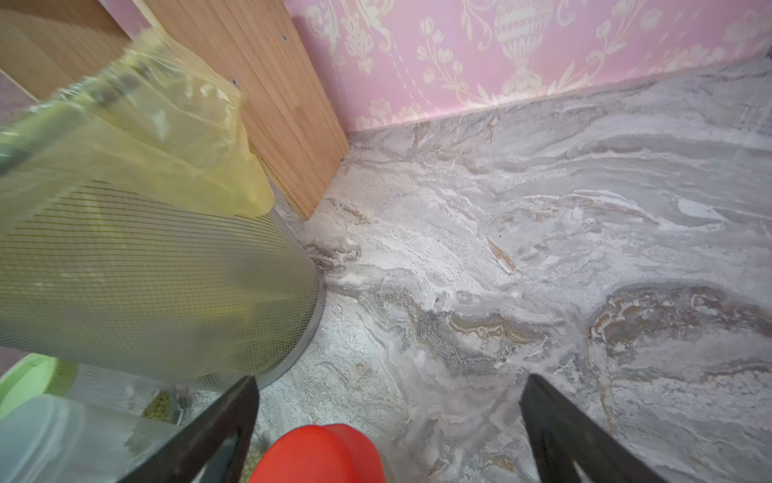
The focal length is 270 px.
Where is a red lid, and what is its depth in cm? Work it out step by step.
Position in the image: (331, 453)
Opposite edges: (265, 453), (378, 453)
Size in the image = 378 - 265 = 113 px
Physical size ≈ 5.6 cm
Depth = focal length · physical size / size in the image = 270 · 5.6 / 113 = 13.4 cm
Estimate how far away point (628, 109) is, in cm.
38.0
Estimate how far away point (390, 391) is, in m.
0.262
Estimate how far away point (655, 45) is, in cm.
40.1
